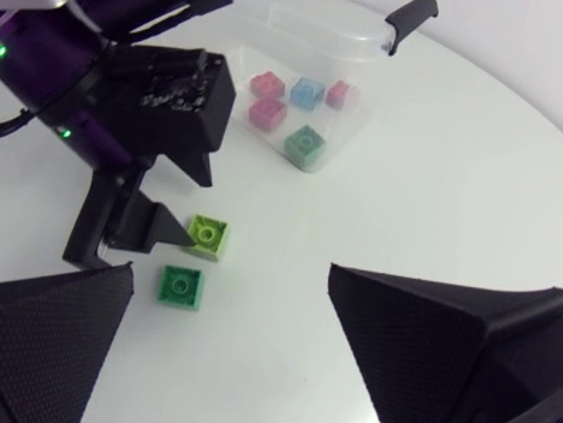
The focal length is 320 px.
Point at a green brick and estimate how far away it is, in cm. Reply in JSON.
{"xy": [183, 279], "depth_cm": 25.3}
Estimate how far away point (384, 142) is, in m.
0.35
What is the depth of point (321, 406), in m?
0.21
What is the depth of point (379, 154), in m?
0.34
